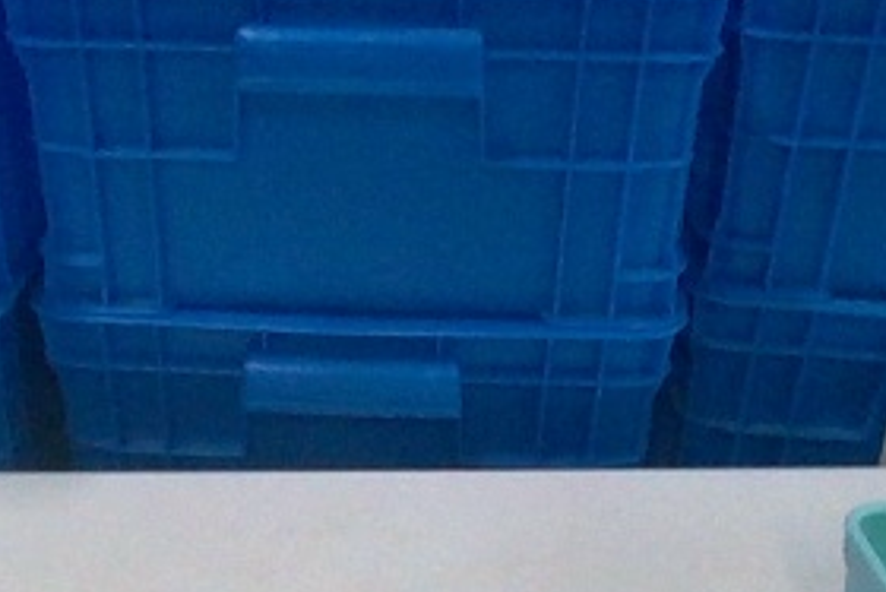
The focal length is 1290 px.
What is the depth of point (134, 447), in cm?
65.0
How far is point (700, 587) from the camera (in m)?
0.517
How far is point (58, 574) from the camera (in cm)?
52.3
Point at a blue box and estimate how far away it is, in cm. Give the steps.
Position in the image: (435, 137)
Endpoints: (33, 90), (700, 90)
Span in the image = 700 − 33 = 667 px
Real span ≈ 28.8 cm
Distance = focal length × real span / span in the image = 1290 × 28.8 / 667 = 55.7 cm
